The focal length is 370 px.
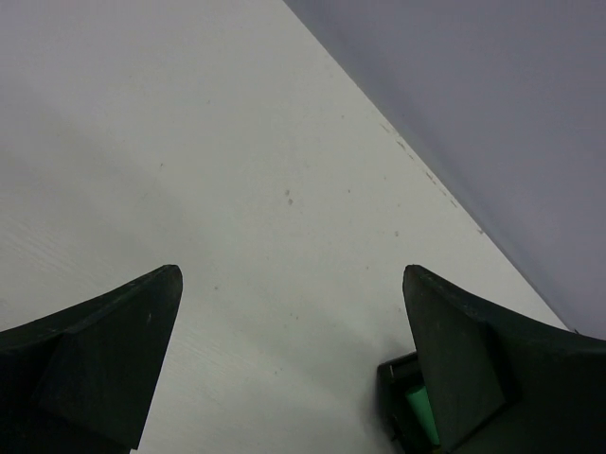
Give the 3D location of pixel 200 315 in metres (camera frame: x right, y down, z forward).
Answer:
(-0.096, 0.076, 0.325)

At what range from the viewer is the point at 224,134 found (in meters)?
0.39

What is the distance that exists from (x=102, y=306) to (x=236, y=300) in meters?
0.26

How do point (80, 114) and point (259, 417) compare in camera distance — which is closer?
point (80, 114)

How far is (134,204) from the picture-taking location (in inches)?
12.34

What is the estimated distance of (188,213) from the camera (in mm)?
342

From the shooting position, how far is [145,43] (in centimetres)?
35.5

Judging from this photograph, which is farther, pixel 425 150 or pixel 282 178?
pixel 425 150

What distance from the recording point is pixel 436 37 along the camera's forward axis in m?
0.50

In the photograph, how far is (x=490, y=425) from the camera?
8.1cm

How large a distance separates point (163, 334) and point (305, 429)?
283 millimetres

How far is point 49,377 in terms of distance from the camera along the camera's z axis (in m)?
0.07

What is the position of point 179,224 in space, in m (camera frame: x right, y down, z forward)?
(-0.117, -0.005, 0.333)

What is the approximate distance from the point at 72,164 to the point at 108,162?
0.03 metres

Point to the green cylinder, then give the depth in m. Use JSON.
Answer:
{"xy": [417, 411], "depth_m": 0.398}

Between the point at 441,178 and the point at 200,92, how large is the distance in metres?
0.44

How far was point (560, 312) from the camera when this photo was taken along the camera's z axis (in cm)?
83.6
